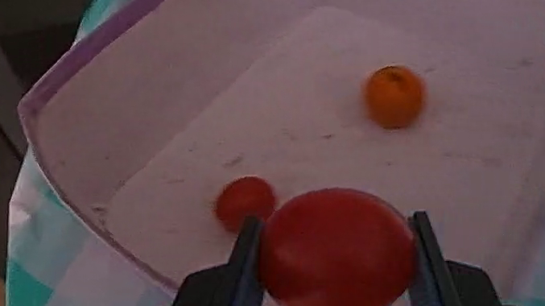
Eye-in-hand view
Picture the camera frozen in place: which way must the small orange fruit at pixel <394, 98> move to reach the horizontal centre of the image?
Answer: left
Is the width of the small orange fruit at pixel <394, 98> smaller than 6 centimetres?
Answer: yes
